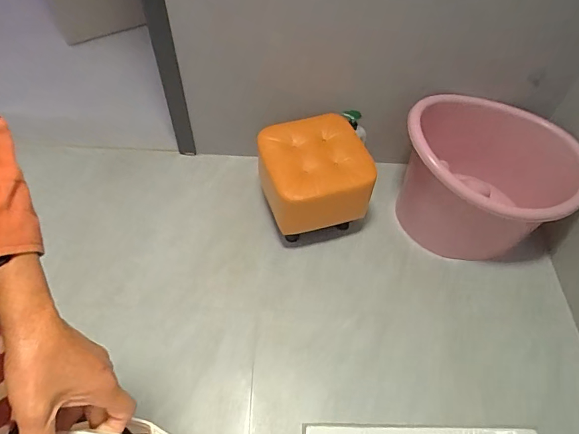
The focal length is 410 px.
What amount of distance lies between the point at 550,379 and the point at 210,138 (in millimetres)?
1545

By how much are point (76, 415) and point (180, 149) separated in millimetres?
1381

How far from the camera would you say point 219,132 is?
185.0 centimetres

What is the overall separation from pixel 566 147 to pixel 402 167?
554 mm

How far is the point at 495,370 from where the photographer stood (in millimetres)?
1223

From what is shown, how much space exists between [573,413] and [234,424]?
3.017 feet

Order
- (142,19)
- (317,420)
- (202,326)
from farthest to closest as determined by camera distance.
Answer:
(142,19) > (202,326) > (317,420)

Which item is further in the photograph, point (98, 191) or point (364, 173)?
point (98, 191)

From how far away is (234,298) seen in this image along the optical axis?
126.0cm

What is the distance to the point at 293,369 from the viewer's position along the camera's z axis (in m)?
1.150

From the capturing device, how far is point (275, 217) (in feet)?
4.472

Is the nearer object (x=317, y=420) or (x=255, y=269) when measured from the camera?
(x=317, y=420)

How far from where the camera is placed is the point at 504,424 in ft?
3.639

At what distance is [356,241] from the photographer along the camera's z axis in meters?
1.403

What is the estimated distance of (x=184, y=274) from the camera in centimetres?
129.7

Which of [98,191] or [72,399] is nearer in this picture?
[72,399]

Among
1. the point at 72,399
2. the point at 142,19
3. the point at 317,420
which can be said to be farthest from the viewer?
the point at 142,19

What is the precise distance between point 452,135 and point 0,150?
124.0 cm

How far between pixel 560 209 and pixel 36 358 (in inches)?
48.29

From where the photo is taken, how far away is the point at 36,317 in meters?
0.299

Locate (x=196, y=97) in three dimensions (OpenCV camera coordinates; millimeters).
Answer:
(-382, -494, 1708)

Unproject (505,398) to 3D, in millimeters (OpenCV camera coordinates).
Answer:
(607, 510, 1163)

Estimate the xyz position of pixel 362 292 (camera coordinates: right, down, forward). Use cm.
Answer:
(23.1, 23.7, 130.2)
